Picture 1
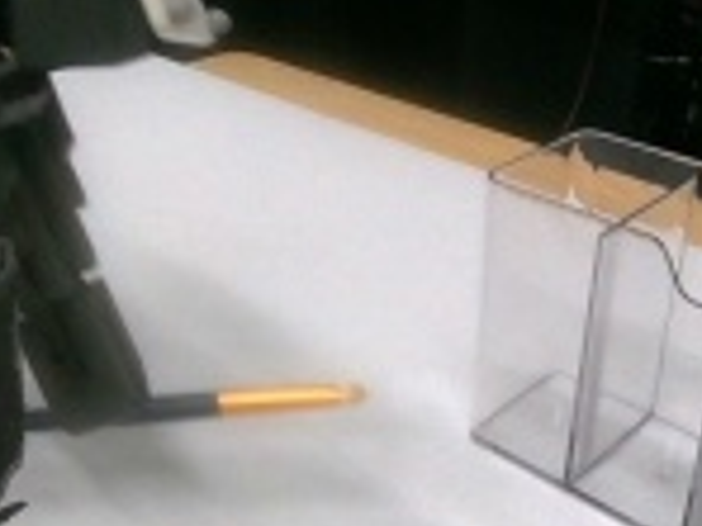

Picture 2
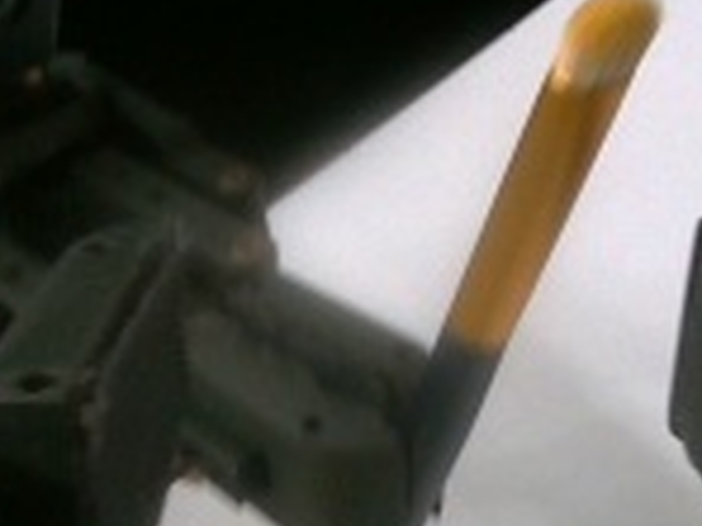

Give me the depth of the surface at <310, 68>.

Roughly 123.5 cm.

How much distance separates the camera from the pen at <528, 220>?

It's roughly 10.1 cm from the lens.

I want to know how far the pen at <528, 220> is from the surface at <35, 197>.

I'd say 10.8 cm.

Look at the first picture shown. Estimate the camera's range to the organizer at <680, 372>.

30.0 cm, roughly.

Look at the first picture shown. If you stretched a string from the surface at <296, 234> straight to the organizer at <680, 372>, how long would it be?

The distance is about 24.9 cm.

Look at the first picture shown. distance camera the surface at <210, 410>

I'd estimate 30.9 cm.

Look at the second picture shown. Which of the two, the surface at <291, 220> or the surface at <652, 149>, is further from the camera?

I'd go with the surface at <291, 220>.

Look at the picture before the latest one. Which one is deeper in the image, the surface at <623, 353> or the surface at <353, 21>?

The surface at <353, 21> is further away.

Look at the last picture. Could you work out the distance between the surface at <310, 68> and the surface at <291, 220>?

Just about 69.8 cm.

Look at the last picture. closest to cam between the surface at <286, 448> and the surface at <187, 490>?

The nearer one is the surface at <286, 448>.

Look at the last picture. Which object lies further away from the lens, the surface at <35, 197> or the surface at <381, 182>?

Farther: the surface at <381, 182>

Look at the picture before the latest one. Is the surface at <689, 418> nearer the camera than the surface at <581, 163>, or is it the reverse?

It's the surface at <689, 418>.

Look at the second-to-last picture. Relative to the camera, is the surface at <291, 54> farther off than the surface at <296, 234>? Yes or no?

yes

